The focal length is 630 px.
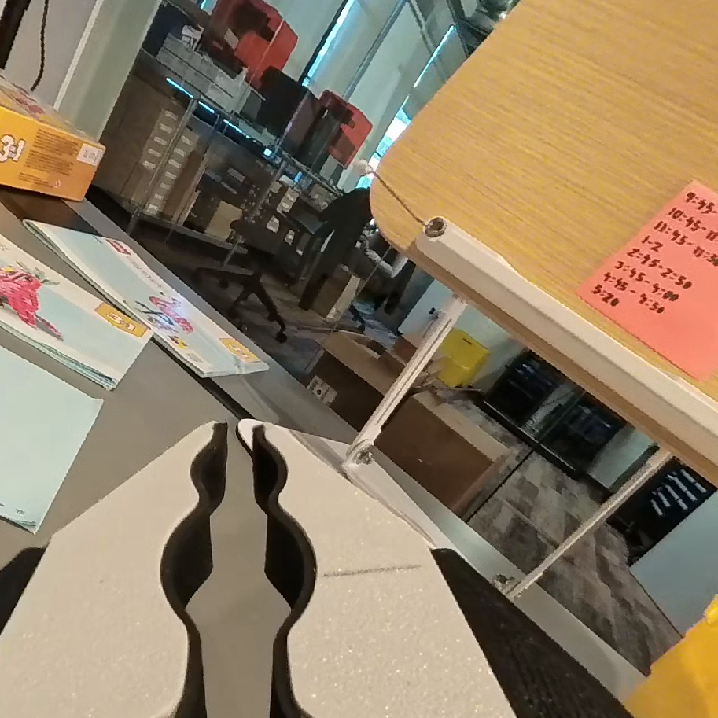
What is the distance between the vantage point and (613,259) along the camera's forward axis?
38.4 centimetres

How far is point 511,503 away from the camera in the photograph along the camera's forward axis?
414.2 centimetres

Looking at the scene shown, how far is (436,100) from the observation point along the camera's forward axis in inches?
17.70

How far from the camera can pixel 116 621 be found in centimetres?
7.3

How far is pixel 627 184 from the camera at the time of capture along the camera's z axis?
39.9 cm
